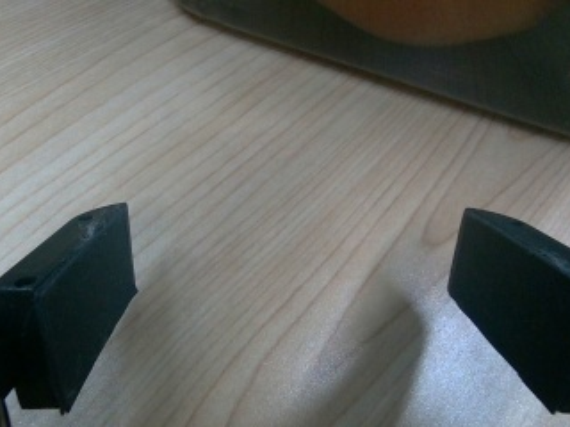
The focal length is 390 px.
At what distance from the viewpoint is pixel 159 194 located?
0.12m

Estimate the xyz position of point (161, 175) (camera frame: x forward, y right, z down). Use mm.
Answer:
(119, -39, -12)

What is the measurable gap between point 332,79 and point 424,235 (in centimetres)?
6.8

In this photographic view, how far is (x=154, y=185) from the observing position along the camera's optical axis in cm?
11.7

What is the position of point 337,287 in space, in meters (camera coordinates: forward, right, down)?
(0.111, 0.015, 0.021)

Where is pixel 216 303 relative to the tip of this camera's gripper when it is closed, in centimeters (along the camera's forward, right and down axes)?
(-1.0, -2.0, 1.7)

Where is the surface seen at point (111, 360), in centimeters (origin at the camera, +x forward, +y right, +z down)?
(9.4, -4.4, 3.7)

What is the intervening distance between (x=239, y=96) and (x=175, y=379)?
0.10 m

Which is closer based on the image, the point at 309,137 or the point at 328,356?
the point at 328,356

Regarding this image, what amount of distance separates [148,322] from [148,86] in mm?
84

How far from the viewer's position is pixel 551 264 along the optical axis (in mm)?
71

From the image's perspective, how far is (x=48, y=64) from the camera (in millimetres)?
134

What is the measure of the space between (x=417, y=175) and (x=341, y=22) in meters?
0.06

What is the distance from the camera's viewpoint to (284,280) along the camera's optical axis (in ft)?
0.36

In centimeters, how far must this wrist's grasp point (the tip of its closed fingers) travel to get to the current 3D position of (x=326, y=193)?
2.1

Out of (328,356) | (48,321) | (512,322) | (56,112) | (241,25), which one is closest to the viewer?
(48,321)

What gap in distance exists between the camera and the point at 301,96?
0.464ft

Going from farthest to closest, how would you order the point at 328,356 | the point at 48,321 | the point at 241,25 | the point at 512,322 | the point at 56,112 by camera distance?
the point at 241,25, the point at 56,112, the point at 328,356, the point at 512,322, the point at 48,321

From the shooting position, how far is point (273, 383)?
97mm

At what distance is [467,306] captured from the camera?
0.09 metres

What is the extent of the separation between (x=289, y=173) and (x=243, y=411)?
0.07 meters

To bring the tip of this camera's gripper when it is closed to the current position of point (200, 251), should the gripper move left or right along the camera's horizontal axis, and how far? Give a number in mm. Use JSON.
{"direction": "left", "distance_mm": 25}

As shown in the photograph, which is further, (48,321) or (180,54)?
(180,54)

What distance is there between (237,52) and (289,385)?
0.12 meters

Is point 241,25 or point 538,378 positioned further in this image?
point 241,25

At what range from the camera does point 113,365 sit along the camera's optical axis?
0.307 feet

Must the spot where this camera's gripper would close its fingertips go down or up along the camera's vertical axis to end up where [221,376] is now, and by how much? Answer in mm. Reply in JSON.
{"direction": "down", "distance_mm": 33}
